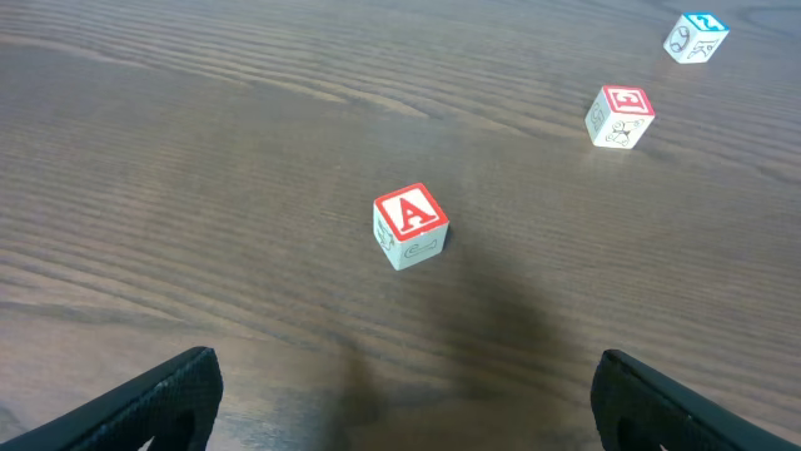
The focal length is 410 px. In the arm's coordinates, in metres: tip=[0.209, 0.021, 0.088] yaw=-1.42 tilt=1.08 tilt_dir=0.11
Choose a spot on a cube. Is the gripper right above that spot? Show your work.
Cube: pixel (409, 219)
Going straight down, the gripper lands at: (384, 437)
Error right in the image ≈ 0.008 m
Error up in the image ≈ 0.095 m
Image right, in the arm's axes = (cos(yaw), sin(yaw)) = (cos(-1.42), sin(-1.42)) = (0.150, -0.989)
Image up, in the arm's axes = (-sin(yaw), cos(yaw)) = (0.989, 0.150)
Move = error right · image right + error up · image up = 0.008 · (0.150, -0.989) + 0.095 · (0.989, 0.150) = (0.095, 0.006) m
New position = tip + move = (0.209, 0.021) + (0.095, 0.006) = (0.304, 0.027) m
Distance to move = √(0.095² + 0.006²) = 0.095 m
Lined up (within 0.02 m)? 0.095 ≥ 0.02, so no
